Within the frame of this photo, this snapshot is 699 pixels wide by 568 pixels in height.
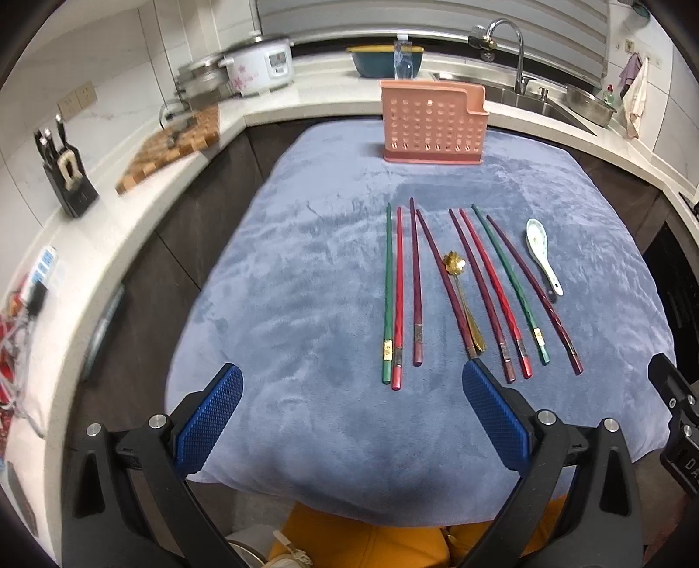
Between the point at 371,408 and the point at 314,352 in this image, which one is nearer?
the point at 371,408

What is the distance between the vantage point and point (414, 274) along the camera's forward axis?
28.9 cm

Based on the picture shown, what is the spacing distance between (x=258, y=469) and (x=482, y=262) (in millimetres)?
321

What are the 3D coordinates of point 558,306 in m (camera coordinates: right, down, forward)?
(0.241, 0.027, 0.242)

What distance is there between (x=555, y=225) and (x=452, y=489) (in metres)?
0.373

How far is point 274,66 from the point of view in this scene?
2.202ft

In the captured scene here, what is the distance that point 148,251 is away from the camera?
40.1cm

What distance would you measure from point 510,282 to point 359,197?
0.238 meters

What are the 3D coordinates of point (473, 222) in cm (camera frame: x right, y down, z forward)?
(16.8, -8.3, 33.1)

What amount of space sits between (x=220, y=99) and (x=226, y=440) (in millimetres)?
1128

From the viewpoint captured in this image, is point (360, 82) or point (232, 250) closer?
point (232, 250)

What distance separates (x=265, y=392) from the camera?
0.227m

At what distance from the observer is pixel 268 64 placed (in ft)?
2.150

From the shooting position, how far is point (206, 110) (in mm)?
666

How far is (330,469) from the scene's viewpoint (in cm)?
18.2

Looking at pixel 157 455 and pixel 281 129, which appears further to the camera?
pixel 281 129

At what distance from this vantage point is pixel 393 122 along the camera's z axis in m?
0.386
